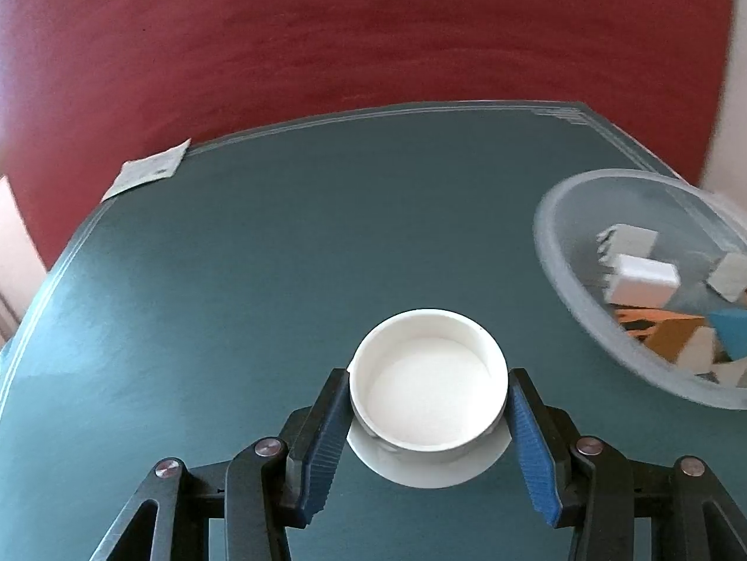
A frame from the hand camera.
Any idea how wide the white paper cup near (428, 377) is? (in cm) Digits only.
5.2
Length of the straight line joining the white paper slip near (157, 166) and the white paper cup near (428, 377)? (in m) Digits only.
0.520
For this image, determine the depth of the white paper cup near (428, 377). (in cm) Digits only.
12.2
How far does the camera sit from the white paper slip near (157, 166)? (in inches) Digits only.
15.7
